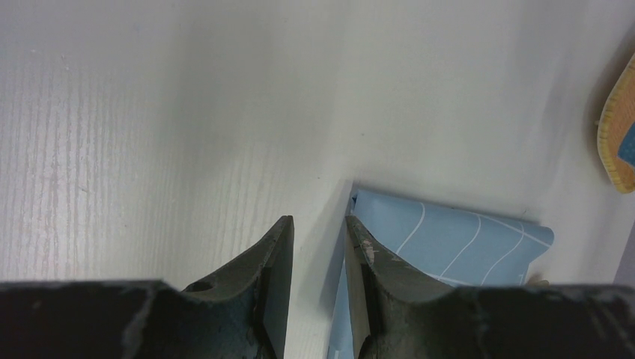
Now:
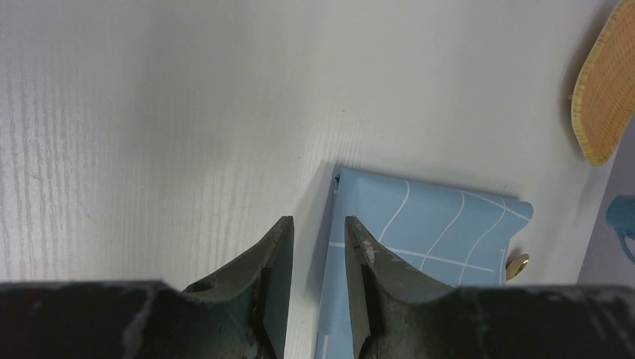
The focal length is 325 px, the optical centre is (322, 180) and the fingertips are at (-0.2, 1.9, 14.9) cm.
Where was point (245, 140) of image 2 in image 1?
[268, 160]
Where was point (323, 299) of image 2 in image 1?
[335, 314]
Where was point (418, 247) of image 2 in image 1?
[433, 268]
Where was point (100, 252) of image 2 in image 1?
[134, 259]
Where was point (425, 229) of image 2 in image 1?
[440, 251]
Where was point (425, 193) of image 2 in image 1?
[441, 215]
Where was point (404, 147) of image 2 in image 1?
[422, 170]
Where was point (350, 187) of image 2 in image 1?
[366, 207]
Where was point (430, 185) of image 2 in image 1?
[446, 208]
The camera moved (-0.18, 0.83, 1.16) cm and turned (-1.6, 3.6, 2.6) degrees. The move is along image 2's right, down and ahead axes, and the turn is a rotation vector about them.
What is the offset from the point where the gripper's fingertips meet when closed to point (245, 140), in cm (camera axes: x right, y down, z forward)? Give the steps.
Same point in image 1: (268, 160)
Lens distortion: small
With the camera's turn undone = (268, 160) rotated by (1.6, -3.6, -2.6) degrees = (246, 154)
Disparity in y = 154 - 140 = 14 px
Pixels from centre = 154 - 180 = -26 px
Depth = (focal length * move down - pixels from centre * move ahead) / disparity = (325 * 0.83 - (-26) * 1.16) / 14 = (269.75 - (-30.16)) / 14 = 299.91 / 14 = 21.4 cm
Right of the camera = (x - centre x) * depth / focal length = (245 - 322) * 21.4 / 325 = -5.1 cm
Down from the camera = (y - centre y) * depth / focal length = (140 - 180) * 21.4 / 325 = -2.6 cm
Offset = (right, down, depth) - fingertips = (-5.1, -2.6, 21.4) - (-0.2, 1.9, 14.9) = (-4.9, -4.5, 6.5) cm
Between the fingers? no
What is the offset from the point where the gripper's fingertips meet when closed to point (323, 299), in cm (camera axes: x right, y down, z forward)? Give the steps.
Same point in image 1: (335, 314)
Lens distortion: small
With the camera's turn undone = (335, 314) rotated by (1.6, -3.6, -2.6) degrees = (320, 303)
Disparity in y = 303 - 299 = 4 px, too small to triangulate
Depth by eye ~ 23.6 cm
Right of the camera = (x - centre x) * depth / focal length = (323 - 322) * 23.6 / 325 = 0.1 cm
Down from the camera = (y - centre y) * depth / focal length = (299 - 180) * 23.6 / 325 = 8.6 cm
Offset = (right, down, depth) - fingertips = (0.1, 8.6, 23.6) - (-0.2, 1.9, 14.9) = (0.3, 6.7, 8.7) cm
Between the fingers? no
